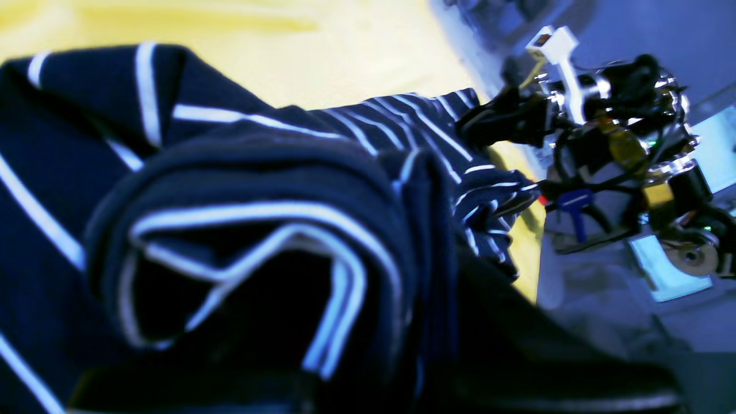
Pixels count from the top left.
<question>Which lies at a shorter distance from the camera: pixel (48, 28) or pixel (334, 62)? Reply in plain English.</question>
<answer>The nearer one is pixel (48, 28).</answer>
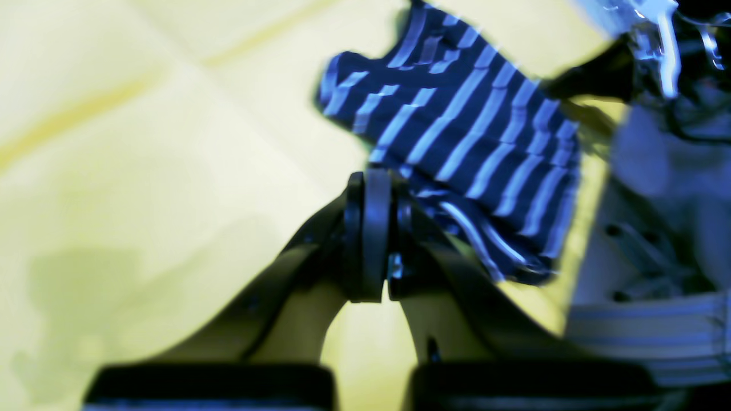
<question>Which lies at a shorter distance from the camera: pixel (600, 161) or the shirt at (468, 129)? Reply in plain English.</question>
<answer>The nearer one is the shirt at (468, 129).</answer>
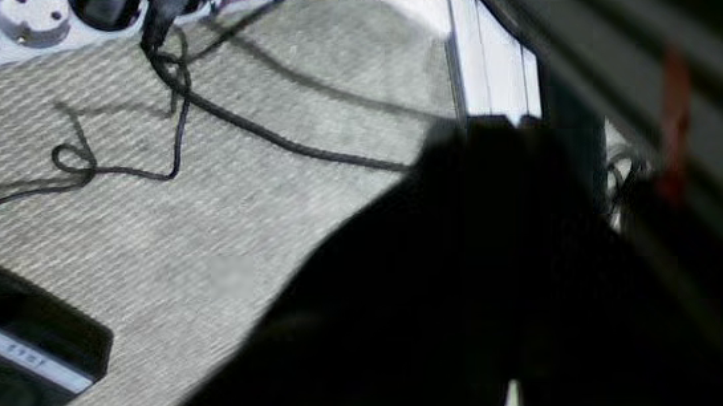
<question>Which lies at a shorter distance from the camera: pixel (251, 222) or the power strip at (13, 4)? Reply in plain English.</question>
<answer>The nearer one is the power strip at (13, 4).</answer>
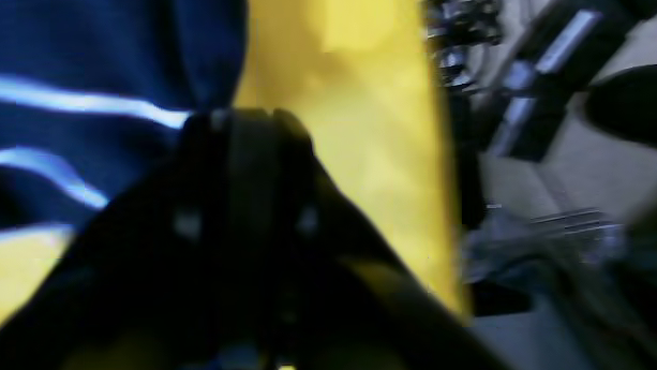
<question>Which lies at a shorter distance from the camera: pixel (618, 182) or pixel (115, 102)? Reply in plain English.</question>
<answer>The nearer one is pixel (115, 102).</answer>
